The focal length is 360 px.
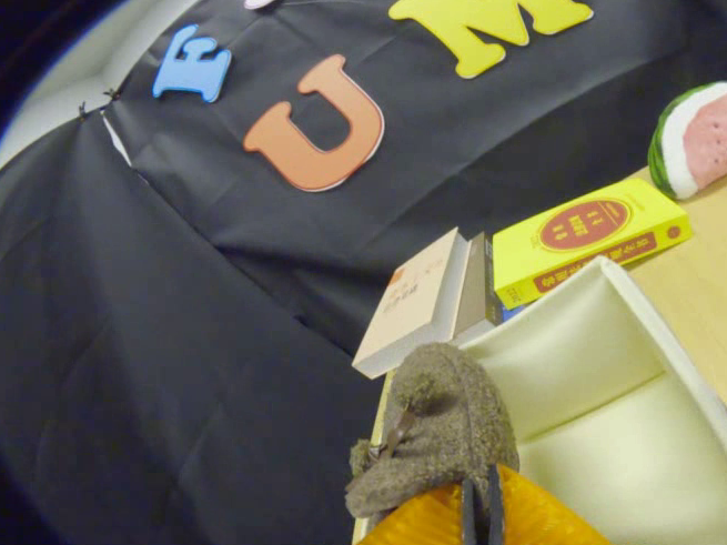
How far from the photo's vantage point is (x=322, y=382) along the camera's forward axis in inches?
38.38

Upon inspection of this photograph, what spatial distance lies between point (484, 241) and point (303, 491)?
2.697ft

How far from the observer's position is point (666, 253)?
31.3 centimetres

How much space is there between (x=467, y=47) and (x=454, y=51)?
0.030m

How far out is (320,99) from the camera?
0.764 metres

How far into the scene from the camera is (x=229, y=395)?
0.812 m

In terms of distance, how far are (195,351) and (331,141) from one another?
657 millimetres

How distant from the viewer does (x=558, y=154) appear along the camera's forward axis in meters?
0.637

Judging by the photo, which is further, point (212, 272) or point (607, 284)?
point (212, 272)

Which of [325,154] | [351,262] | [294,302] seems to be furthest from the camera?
[294,302]

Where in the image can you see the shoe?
(436,437)

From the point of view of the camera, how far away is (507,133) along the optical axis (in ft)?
2.160

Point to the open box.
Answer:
(663, 371)

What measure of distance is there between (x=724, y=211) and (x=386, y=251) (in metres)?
0.724

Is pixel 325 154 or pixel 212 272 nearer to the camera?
pixel 325 154

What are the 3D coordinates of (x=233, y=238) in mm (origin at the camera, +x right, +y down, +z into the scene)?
(-395, -121, 1005)

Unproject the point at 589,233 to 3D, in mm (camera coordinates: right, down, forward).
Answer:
(283, -65, 390)

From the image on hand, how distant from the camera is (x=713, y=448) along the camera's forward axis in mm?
115

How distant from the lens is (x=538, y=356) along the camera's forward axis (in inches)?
8.40
